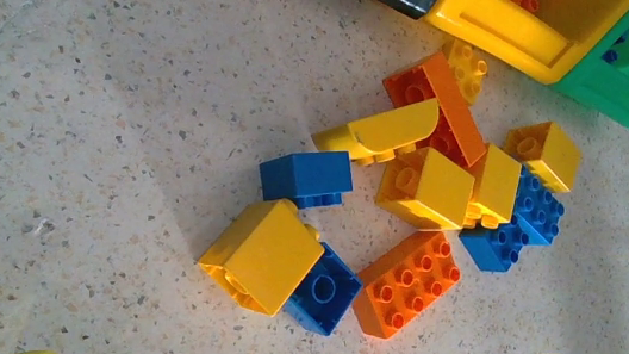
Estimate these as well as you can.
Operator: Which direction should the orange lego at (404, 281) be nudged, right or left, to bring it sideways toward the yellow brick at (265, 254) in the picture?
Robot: left
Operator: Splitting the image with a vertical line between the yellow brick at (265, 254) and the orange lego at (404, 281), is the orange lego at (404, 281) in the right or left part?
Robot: right
